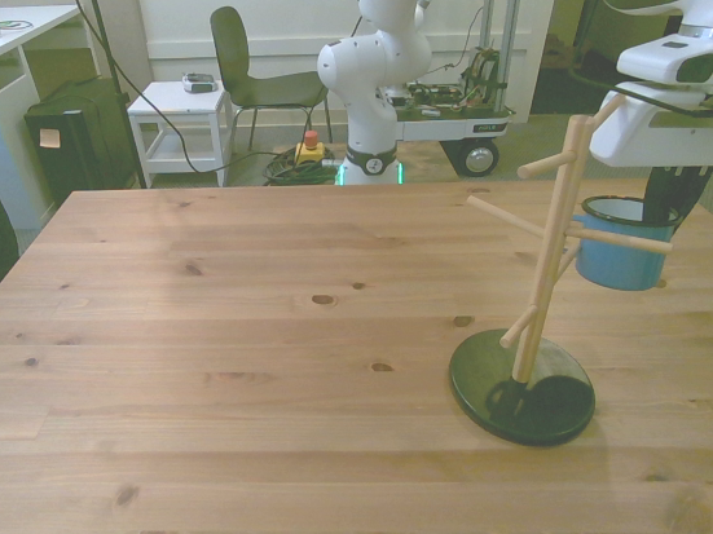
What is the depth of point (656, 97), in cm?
44.3
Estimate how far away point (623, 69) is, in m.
0.472
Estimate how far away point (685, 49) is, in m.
0.440
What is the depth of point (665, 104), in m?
0.454
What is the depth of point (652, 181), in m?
0.522
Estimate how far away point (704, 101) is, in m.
0.457
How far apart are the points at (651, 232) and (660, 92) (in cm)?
16.8
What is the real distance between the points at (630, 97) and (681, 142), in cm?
7.4
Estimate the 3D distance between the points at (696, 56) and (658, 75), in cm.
3.1
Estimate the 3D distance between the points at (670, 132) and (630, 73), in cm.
6.8
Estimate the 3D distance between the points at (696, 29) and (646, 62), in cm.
5.1
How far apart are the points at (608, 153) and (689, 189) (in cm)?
11.2
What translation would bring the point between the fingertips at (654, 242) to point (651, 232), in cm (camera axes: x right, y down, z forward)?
-1.0, -1.1, -1.1
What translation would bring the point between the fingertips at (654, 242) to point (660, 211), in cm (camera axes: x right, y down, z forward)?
-1.4, -3.3, -2.9
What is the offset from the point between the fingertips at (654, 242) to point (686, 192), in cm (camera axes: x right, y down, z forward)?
0.6, -5.3, -3.8
